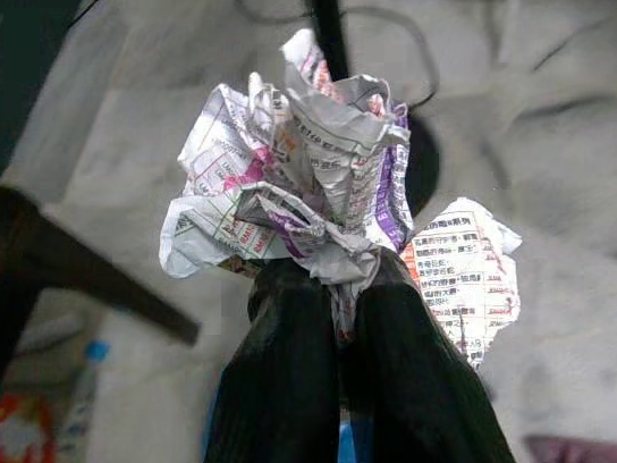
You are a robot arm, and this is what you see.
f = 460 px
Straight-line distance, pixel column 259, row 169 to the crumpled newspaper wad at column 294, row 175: 0.9 centimetres.
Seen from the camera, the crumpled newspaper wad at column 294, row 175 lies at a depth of 8.6 centimetres.
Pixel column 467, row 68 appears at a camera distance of 86.7 centimetres.
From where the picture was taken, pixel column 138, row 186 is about 85.2 centimetres away.
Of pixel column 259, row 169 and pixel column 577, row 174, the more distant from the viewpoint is pixel column 577, row 174.
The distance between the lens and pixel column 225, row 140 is 9.3 centimetres.
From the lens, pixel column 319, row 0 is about 51.7 centimetres away.
